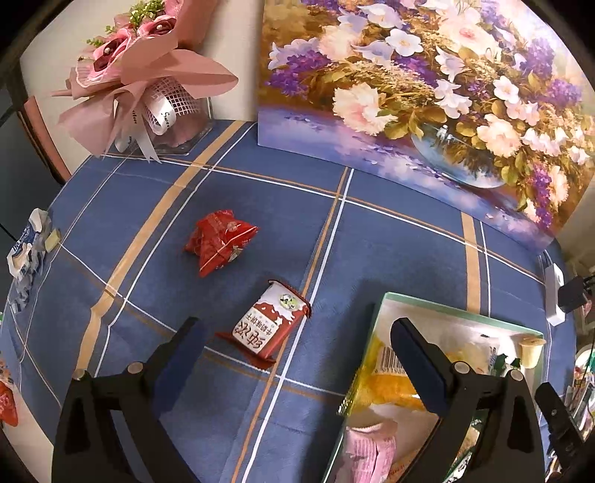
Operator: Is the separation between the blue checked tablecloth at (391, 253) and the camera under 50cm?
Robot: yes
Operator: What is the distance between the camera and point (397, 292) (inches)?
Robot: approximately 9.0in
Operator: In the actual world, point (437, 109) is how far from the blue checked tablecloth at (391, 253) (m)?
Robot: approximately 0.201m
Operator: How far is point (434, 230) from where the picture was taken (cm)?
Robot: approximately 27.1cm
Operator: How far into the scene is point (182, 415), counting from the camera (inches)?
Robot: approximately 6.3in
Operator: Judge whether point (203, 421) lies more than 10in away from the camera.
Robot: no
